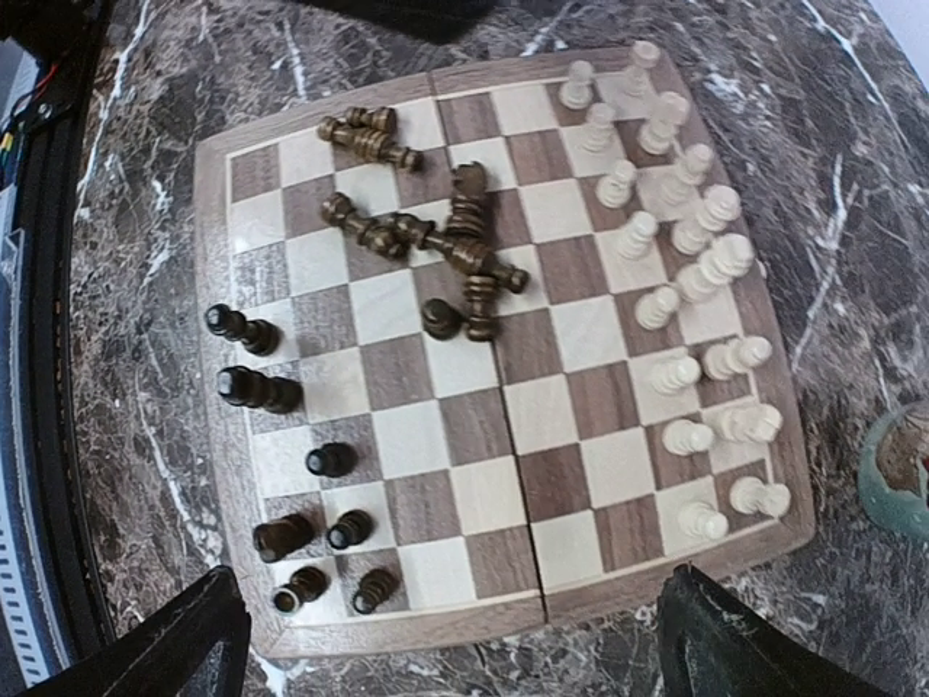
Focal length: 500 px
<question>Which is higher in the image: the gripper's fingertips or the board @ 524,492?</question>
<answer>the board @ 524,492</answer>
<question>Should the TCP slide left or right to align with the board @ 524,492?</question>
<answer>right</answer>
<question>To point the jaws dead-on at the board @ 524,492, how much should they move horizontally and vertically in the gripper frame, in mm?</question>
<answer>31 to the right; 58 down</answer>
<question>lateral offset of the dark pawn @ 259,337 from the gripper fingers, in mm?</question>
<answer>87 to the left</answer>
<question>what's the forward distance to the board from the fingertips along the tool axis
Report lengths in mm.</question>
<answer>98</answer>
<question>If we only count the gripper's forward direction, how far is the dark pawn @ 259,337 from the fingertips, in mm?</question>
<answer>131</answer>
